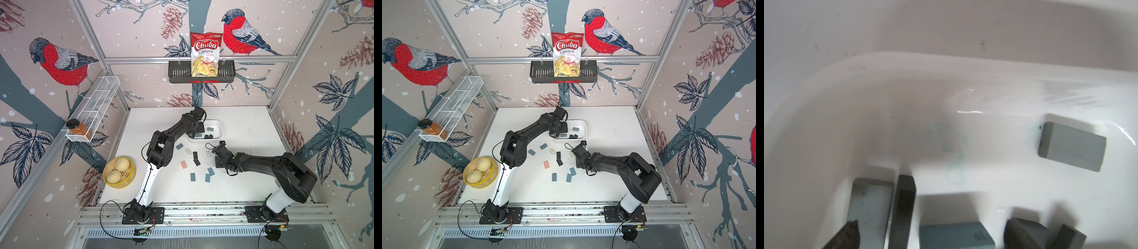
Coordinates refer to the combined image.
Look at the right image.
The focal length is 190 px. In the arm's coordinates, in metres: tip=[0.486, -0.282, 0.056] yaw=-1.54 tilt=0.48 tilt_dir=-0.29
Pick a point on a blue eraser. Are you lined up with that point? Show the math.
Blue eraser: at (956, 244)
Where the gripper would land: (921, 199)
Offset right in the picture ≈ 0.018 m
Offset up in the picture ≈ -0.021 m
Picture right, in the arm's axes = (cos(yaw), sin(yaw)) = (cos(-1.54), sin(-1.54)) = (0.031, -1.000)
Picture up, in the arm's axes = (-sin(yaw), cos(yaw)) = (1.000, 0.031)
Move = offset right · picture right + offset up · picture up = 0.018 · (0.031, -1.000) + (-0.021) · (1.000, 0.031) = (-0.020, -0.019) m
Goal = tip + move = (0.486, -0.282) + (-0.020, -0.019) = (0.466, -0.301) m
Distance to move = √((-0.020)² + (-0.019)²) = 0.028 m
Lined up (within 0.02 m)? 0.028 ≥ 0.02, so no
